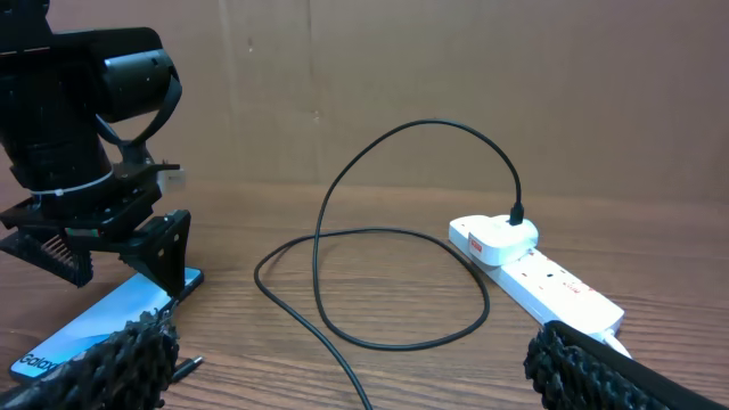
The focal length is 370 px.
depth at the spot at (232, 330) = 34 cm.
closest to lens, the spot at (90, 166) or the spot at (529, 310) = The spot at (90, 166).
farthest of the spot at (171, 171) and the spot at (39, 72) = The spot at (171, 171).
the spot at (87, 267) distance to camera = 36 cm.
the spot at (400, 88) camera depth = 57 cm.
